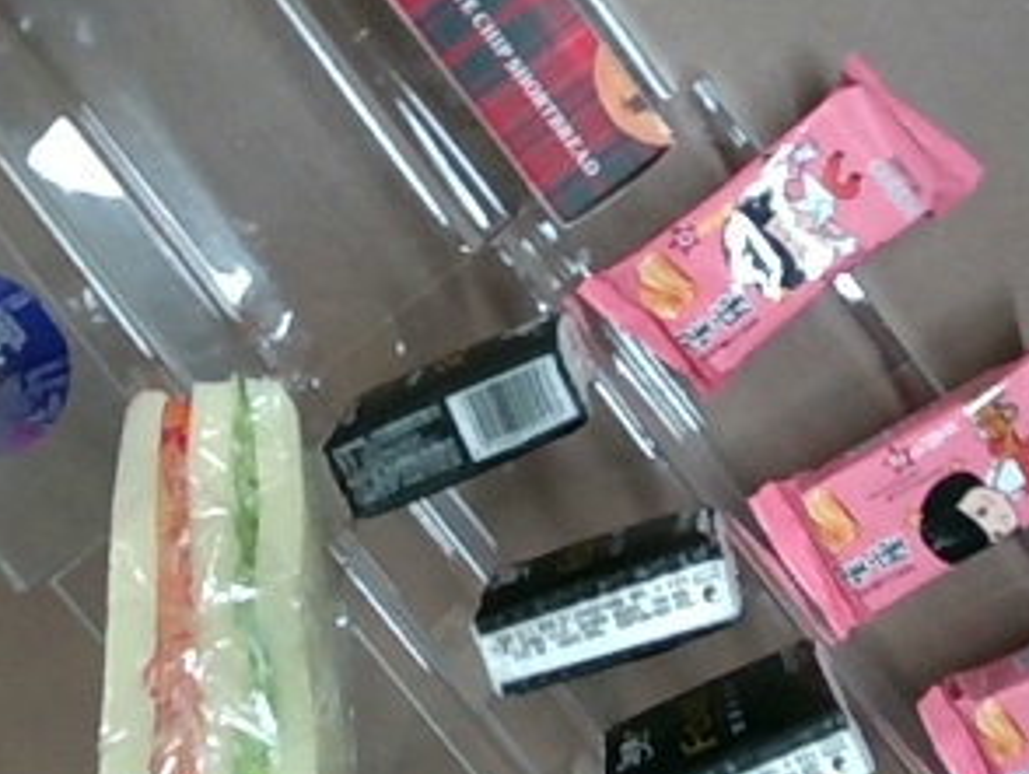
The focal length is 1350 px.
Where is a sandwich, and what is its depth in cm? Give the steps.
Pixel: (225, 691)
Opposite edges: (103, 688), (341, 688)
Size in pixels = 341 - 103 = 238 px
Physical size ~ 5.5 cm
Distance = focal length * physical size / size in pixels = 1350 * 5.5 / 238 = 31.2 cm
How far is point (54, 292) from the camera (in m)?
0.37
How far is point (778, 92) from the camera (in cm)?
48.6
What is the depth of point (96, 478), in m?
0.38
